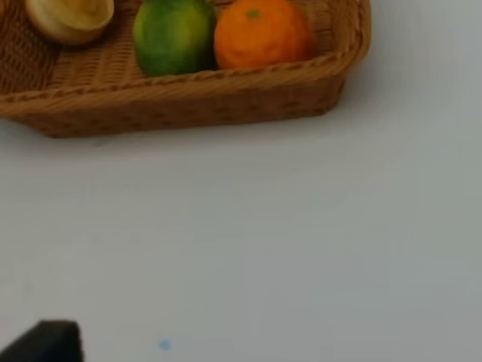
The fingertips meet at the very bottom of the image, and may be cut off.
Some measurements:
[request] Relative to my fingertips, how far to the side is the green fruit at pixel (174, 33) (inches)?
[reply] left by 4.0 in
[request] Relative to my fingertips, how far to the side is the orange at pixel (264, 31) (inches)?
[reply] left by 1.4 in
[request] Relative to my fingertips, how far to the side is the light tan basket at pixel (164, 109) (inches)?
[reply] left by 4.2 in
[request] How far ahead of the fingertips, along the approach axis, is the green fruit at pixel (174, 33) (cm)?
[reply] 43.6 cm
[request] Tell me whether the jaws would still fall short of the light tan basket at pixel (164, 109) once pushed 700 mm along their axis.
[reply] no
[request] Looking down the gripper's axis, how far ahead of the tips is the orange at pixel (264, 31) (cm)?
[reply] 42.2 cm
